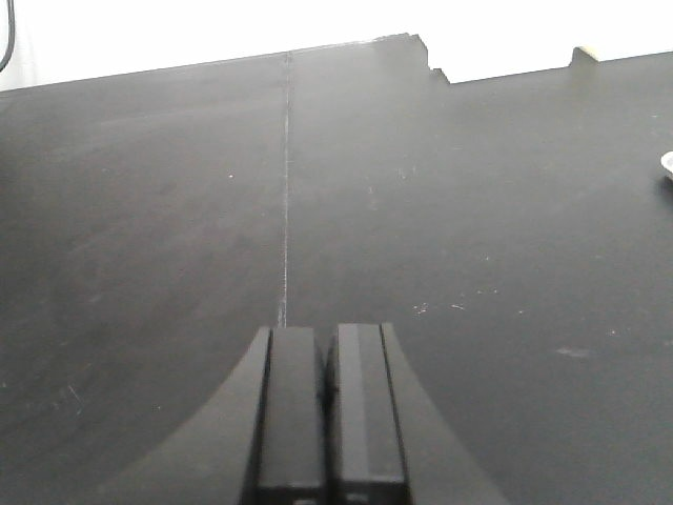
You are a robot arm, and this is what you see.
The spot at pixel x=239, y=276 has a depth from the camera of 35cm.
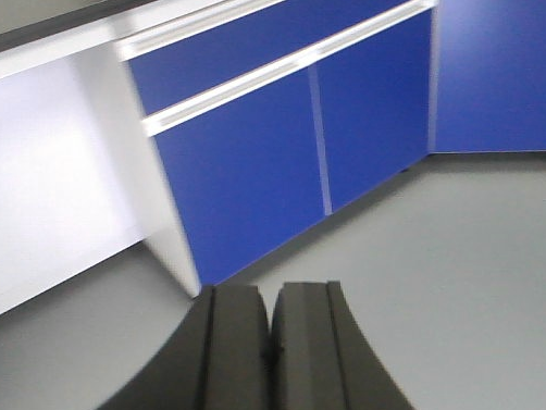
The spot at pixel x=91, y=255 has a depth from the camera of 141cm.
